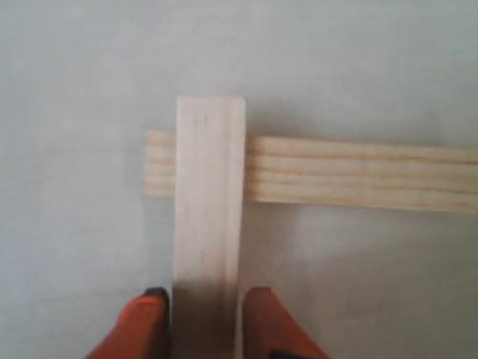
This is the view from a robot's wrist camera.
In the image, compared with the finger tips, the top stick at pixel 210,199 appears higher.
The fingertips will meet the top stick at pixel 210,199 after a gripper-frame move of 0.0 inches to the left, 1.3 inches up and 0.1 inches forward.
